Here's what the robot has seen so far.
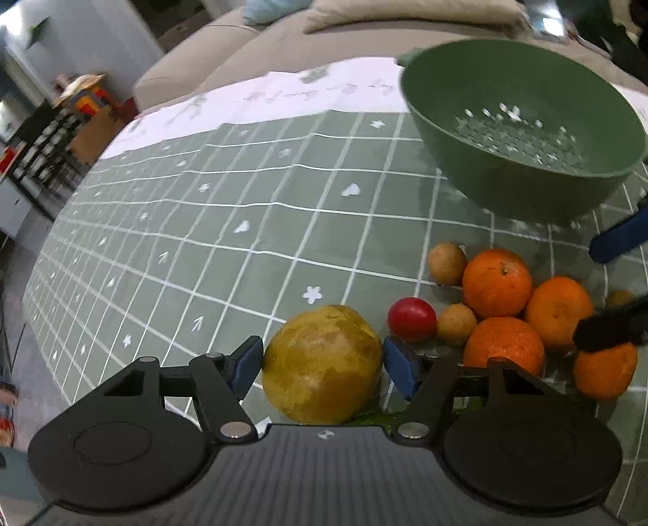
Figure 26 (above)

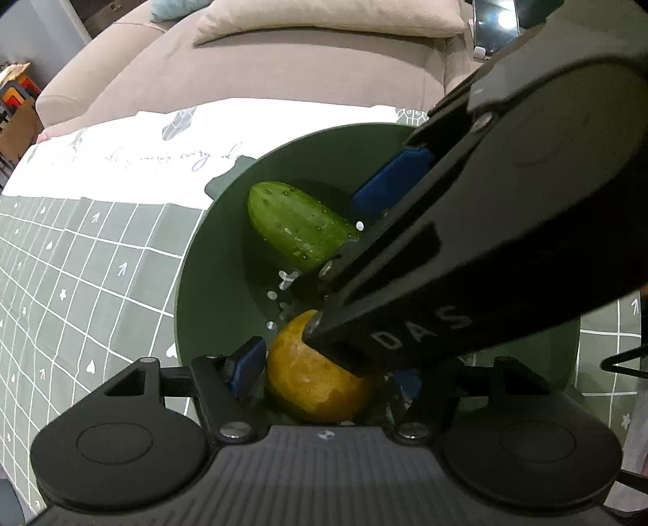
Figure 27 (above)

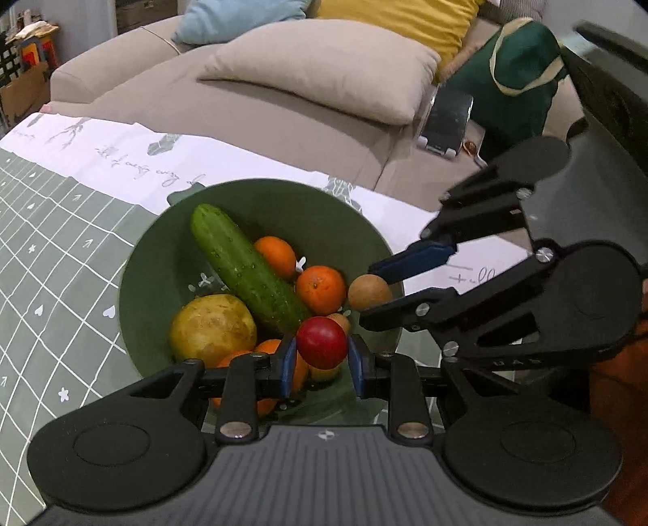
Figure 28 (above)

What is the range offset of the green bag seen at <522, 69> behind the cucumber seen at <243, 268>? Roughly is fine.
6 inches
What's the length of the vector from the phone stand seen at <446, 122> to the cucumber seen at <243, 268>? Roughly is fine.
17 inches
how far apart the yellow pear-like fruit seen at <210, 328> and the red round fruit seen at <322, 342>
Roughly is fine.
3 inches
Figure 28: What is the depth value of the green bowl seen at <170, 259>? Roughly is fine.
9 inches
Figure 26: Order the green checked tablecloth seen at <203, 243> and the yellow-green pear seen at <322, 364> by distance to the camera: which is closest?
the yellow-green pear
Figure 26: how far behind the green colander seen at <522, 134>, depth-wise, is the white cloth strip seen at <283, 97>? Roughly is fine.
6 inches
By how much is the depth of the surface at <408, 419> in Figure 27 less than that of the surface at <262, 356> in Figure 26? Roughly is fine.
3 inches
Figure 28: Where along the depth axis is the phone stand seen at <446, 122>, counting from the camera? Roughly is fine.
17 inches
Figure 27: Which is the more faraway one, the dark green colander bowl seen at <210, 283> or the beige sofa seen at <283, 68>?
the beige sofa
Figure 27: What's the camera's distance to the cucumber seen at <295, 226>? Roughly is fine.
6 inches
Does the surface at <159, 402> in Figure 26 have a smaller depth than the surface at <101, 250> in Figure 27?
yes
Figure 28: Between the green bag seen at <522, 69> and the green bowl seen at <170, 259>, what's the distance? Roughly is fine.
25 inches
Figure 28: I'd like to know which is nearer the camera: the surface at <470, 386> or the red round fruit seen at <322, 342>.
the surface at <470, 386>
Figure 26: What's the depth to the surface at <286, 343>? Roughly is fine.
5 inches
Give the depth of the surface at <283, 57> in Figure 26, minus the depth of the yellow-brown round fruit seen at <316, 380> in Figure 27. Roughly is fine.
14 inches
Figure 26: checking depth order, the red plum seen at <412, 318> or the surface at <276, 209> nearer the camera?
the red plum seen at <412, 318>
